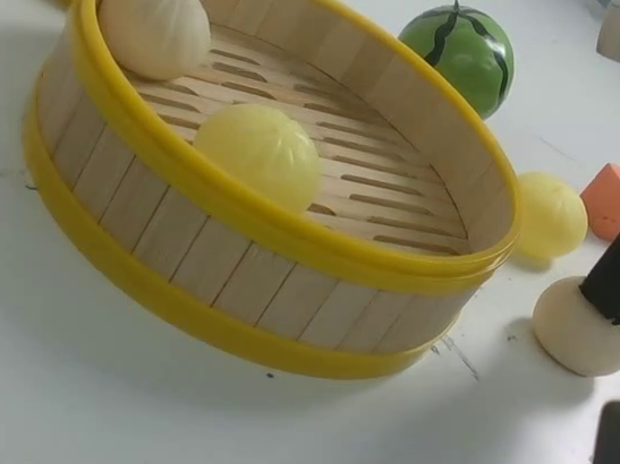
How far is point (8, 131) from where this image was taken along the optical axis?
0.425 m

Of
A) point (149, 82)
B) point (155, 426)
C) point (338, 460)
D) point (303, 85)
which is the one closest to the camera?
point (155, 426)

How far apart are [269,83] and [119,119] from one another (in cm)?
16.1

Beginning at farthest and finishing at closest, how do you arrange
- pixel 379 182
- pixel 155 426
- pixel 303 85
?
pixel 303 85 → pixel 379 182 → pixel 155 426

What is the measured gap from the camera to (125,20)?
1.443 feet

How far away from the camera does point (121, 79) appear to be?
0.374 m

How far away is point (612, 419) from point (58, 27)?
0.442m

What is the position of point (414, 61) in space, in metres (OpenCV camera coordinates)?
(0.054, -0.089, 0.533)

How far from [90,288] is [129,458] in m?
0.076

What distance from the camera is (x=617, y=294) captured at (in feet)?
1.561

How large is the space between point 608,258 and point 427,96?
0.405ft

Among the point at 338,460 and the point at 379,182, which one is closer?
the point at 338,460

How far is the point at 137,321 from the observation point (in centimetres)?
38.0

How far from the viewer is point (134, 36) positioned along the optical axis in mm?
441

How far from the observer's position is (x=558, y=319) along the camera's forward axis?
0.494 metres

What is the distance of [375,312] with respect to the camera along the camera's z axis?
39.2 cm

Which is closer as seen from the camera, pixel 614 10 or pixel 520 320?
pixel 614 10

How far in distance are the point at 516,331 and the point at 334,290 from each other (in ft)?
0.539

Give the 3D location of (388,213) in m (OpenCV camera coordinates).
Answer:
(0.037, -0.009, 0.480)

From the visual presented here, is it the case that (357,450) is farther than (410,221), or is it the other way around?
(410,221)

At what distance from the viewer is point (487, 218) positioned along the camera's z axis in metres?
0.477

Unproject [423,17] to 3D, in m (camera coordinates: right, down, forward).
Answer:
(0.067, -0.127, 0.605)

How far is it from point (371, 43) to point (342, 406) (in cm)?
21.8
